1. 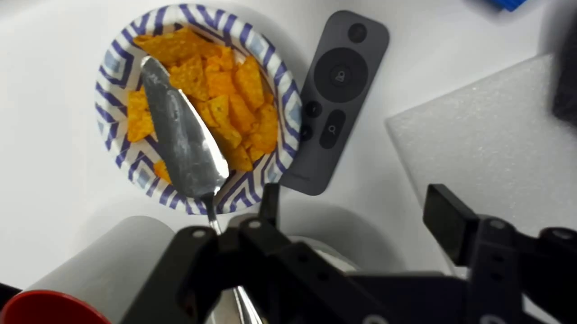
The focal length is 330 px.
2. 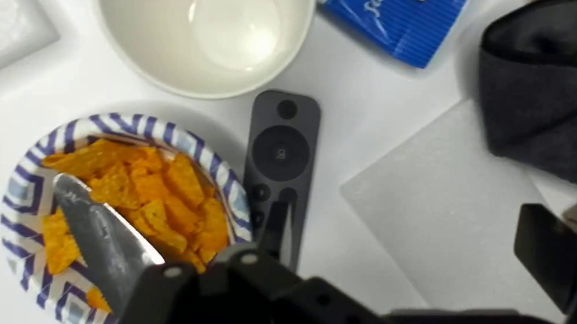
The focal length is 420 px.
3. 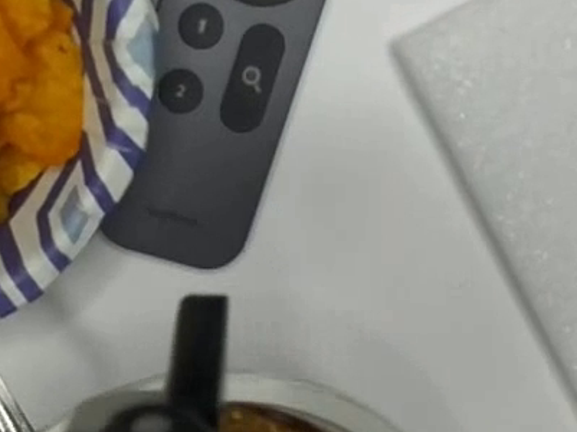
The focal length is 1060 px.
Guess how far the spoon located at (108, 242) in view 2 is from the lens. Somewhere near 28.4 cm.
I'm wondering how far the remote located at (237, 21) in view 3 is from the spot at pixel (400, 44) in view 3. I'd say 5.0 cm.
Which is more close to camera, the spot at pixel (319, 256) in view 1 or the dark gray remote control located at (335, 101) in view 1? Going with the spot at pixel (319, 256) in view 1.
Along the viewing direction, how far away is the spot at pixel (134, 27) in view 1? 22.0 cm or so.
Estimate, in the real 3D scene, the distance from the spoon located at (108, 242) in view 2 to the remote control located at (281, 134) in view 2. Best guess: 13.2 cm.
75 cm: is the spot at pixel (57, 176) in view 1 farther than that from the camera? Nope.
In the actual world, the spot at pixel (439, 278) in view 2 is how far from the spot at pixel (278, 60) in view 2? They're about 20.0 cm apart.
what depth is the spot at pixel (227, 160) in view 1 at 27.1 cm.
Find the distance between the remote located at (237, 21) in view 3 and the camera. It's 30.8 cm away.
